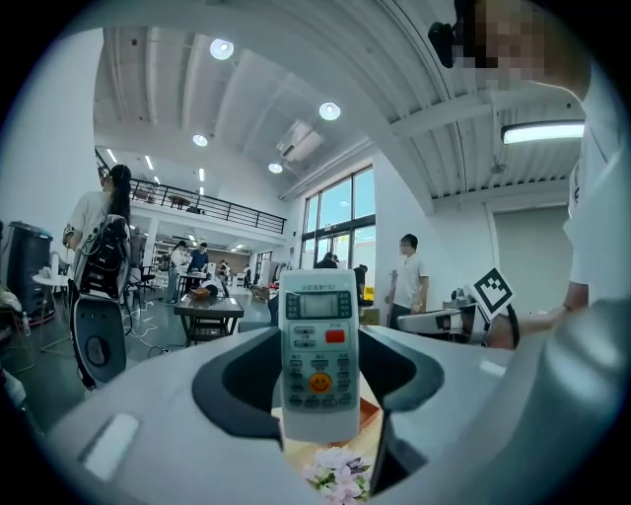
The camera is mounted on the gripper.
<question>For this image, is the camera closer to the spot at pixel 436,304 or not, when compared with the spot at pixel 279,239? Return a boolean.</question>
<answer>True</answer>
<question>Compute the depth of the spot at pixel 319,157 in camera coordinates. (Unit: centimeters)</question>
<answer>486</answer>
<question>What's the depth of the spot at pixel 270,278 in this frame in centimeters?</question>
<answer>575</answer>
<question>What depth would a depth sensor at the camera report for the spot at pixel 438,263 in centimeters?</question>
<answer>223</answer>
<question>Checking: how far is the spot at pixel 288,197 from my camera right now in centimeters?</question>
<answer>646</answer>
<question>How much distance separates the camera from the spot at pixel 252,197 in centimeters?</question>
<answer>582</answer>
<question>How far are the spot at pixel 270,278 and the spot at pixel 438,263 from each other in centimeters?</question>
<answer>539</answer>
